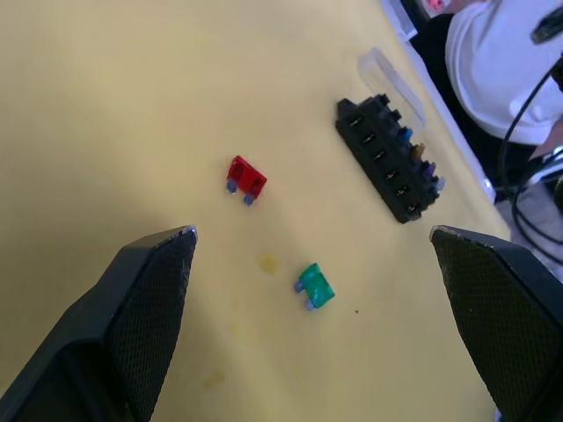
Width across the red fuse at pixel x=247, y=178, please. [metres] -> about 0.017 metres
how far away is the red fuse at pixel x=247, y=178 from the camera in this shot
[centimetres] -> about 14.9 centimetres
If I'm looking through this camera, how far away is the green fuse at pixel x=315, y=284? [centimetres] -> about 15.1 centimetres
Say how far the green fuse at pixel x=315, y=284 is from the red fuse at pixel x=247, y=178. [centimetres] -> about 5.4 centimetres
